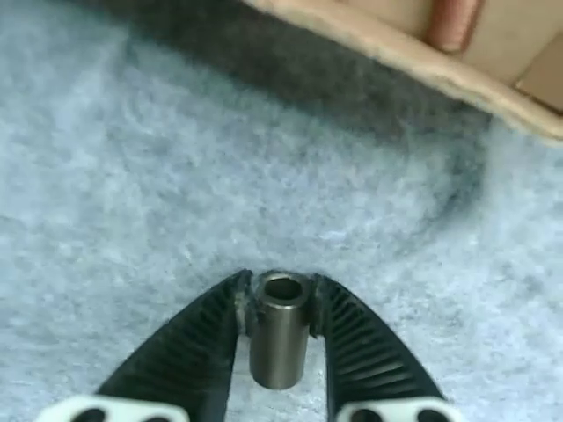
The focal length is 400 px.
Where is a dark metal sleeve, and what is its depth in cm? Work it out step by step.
Location: (280, 333)
Edge pixels: (254, 327), (308, 334)
Size in the image = √((308 - 254)² + (334 - 327)²) = 54 px
Physical size ≈ 1.6 cm
Depth = focal length · physical size / size in the image = 400 · 1.6 / 54 = 11.9 cm
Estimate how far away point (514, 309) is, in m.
0.118
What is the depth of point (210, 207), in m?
0.108
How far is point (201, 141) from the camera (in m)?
0.100
